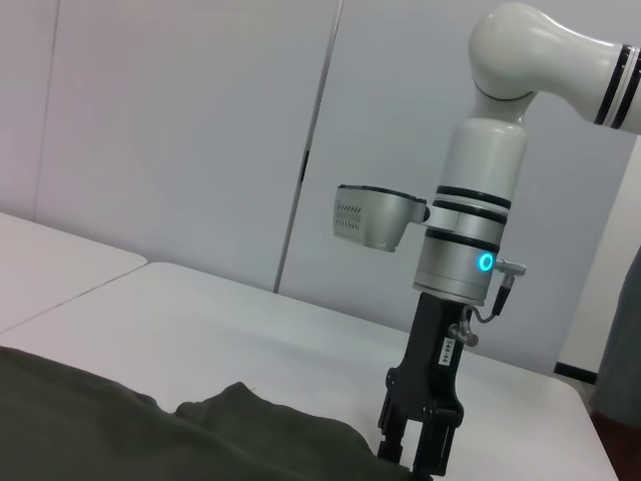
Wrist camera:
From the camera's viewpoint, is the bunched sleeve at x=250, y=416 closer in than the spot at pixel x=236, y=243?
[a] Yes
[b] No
a
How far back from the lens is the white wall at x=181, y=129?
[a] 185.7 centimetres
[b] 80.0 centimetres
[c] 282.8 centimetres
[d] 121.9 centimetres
b
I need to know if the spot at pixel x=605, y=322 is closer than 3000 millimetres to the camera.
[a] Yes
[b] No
a
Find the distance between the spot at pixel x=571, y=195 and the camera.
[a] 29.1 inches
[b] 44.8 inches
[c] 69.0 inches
a
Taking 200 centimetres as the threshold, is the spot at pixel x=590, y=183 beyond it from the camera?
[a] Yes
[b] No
b
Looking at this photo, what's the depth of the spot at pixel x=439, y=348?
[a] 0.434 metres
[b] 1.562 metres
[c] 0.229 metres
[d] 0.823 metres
a
